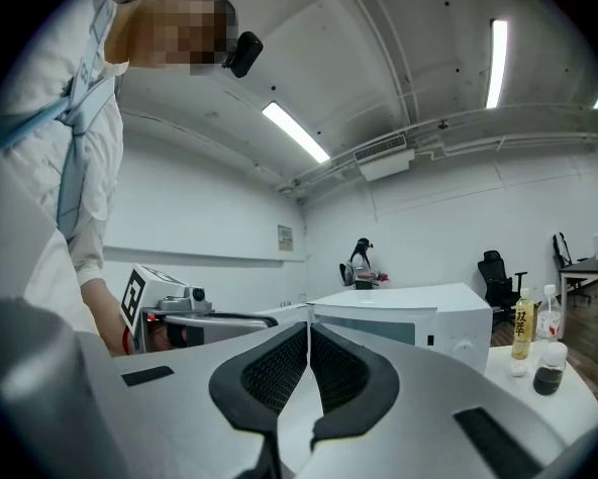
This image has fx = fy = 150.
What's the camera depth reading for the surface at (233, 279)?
229 centimetres
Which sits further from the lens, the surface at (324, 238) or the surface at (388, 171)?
the surface at (324, 238)
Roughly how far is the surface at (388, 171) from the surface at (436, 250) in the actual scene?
165 centimetres
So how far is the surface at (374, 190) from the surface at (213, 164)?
300 centimetres
